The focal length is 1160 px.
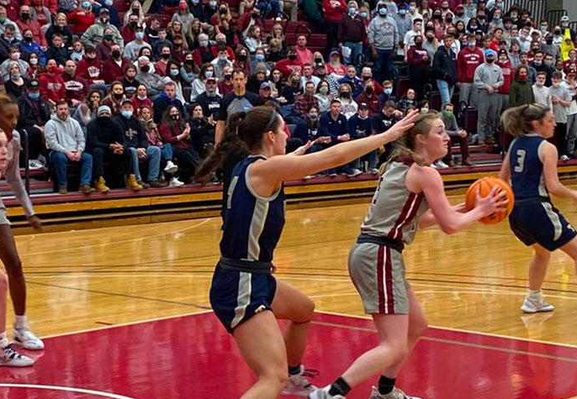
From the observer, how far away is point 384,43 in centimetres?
2251

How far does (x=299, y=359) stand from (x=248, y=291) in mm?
1508

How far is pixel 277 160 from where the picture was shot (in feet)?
17.0

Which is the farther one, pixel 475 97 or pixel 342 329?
pixel 475 97

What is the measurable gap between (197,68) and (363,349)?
11601 mm

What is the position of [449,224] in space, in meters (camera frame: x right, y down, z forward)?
(0.81, 0.13, 5.84)

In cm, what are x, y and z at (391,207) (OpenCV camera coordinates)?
(54, 4, 610)

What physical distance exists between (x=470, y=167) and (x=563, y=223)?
12.0m

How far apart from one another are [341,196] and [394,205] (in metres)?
13.1

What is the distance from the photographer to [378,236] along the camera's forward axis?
6.10 m

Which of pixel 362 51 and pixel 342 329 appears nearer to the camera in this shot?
pixel 342 329

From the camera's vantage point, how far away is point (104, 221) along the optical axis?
16083mm

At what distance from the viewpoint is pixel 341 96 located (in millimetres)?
19446

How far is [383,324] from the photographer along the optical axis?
5.97 meters

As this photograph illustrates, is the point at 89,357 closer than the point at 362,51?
Yes

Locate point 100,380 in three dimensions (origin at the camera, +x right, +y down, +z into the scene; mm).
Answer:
(-1159, 1121, 7184)

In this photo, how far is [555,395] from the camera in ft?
21.7

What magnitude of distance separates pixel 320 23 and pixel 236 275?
59.6 feet

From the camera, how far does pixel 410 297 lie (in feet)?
20.7

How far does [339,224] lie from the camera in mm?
15802

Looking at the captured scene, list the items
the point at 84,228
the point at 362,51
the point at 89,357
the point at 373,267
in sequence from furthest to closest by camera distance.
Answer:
the point at 362,51, the point at 84,228, the point at 89,357, the point at 373,267

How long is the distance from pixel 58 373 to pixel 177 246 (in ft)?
21.0

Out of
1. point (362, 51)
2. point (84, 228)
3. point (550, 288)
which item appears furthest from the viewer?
point (362, 51)
